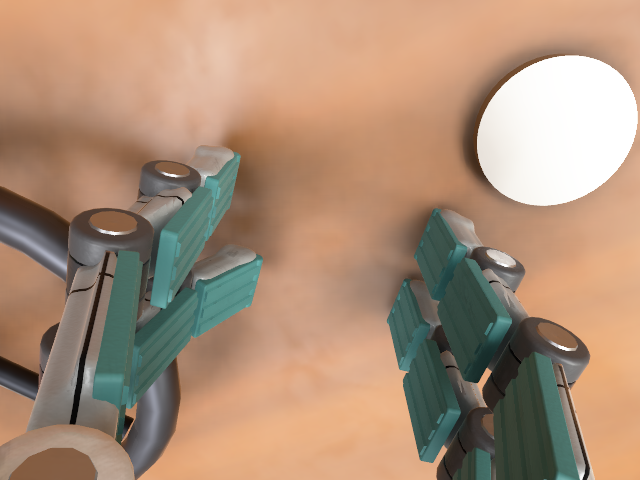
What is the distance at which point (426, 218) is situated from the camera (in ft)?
0.53

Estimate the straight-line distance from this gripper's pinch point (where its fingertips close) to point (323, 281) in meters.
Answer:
0.03

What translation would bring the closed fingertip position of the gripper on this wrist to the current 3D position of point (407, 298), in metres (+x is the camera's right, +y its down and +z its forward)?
(0.030, 0.011, 0.013)

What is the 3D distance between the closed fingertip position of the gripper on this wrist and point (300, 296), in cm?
3.6

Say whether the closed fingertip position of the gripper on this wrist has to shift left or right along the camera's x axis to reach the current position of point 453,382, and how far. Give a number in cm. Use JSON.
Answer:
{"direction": "right", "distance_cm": 3.6}

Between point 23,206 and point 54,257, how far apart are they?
0.02 m

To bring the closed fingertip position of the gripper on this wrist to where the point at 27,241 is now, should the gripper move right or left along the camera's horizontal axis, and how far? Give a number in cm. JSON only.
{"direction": "left", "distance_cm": 7.7}

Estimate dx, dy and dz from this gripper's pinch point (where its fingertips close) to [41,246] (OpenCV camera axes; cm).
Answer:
(-7.4, -0.7, -2.1)

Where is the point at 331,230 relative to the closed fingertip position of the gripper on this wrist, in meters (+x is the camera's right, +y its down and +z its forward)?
(0.005, -0.012, 0.020)

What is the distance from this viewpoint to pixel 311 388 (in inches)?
7.95

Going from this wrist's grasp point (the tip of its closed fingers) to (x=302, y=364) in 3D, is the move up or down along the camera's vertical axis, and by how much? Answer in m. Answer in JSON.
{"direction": "down", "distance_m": 0.042}

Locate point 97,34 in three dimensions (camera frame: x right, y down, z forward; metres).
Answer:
(-0.068, -0.063, 0.147)

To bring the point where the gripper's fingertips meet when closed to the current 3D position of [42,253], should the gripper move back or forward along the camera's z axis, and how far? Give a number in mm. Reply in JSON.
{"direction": "back", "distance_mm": 20}

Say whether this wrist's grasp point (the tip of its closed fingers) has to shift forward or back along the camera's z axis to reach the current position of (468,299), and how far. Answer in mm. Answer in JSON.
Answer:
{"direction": "back", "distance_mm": 32}

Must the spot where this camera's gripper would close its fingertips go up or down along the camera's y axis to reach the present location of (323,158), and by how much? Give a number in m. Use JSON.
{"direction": "up", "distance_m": 0.036}

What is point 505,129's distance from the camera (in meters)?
0.14

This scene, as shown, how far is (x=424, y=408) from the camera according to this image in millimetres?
126

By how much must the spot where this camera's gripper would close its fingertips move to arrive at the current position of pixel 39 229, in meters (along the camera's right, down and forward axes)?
(-0.074, -0.012, -0.021)
